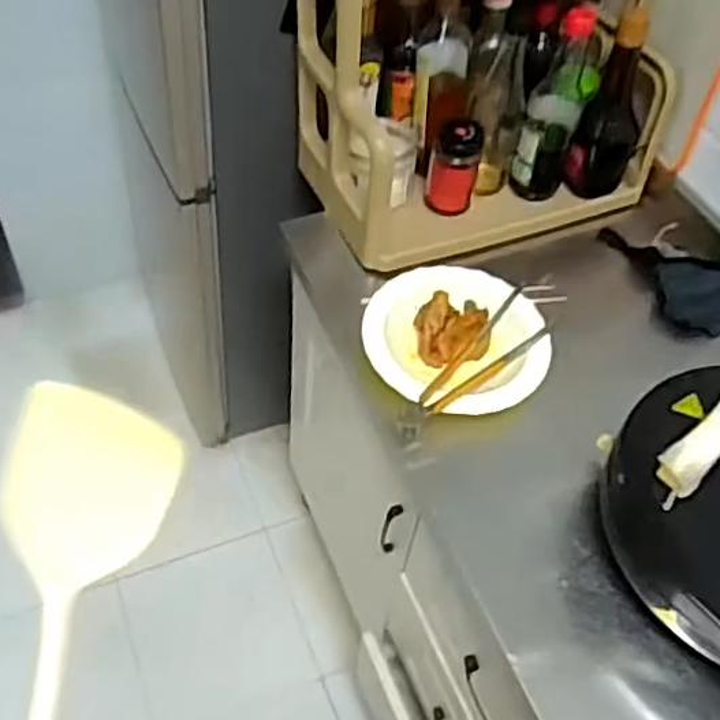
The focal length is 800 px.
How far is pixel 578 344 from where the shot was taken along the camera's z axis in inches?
36.18

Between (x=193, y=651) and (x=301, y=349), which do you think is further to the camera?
(x=193, y=651)

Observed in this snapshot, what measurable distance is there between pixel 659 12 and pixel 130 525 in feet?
2.832

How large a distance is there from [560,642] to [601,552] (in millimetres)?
91

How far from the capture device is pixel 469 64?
1.021 metres

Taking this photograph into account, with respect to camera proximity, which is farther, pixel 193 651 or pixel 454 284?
pixel 193 651

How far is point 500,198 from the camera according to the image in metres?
1.073

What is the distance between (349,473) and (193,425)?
53.0 cm

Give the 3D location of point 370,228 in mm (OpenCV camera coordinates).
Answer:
(12, -152, 926)

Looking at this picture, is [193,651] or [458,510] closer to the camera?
[458,510]

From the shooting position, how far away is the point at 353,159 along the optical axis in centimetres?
97.9

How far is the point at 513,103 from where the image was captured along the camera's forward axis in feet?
3.203

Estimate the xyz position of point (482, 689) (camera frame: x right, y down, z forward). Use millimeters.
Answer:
(123, 334, 837)

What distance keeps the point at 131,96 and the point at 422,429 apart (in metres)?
0.776

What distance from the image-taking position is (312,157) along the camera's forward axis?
104.6 centimetres

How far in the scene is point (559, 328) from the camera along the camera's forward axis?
89.8 centimetres

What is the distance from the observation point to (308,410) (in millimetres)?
1269

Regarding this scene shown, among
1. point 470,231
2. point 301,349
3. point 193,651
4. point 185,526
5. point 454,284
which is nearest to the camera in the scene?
point 454,284

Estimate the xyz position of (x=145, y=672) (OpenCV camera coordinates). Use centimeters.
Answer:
(-38.8, 56.4, 143.0)

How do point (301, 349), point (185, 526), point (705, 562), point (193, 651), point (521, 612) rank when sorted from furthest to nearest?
point (185, 526), point (193, 651), point (301, 349), point (521, 612), point (705, 562)

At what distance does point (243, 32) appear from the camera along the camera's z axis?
136.3cm

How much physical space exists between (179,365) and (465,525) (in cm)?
100.5

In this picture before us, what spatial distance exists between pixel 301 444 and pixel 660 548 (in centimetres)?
76.7
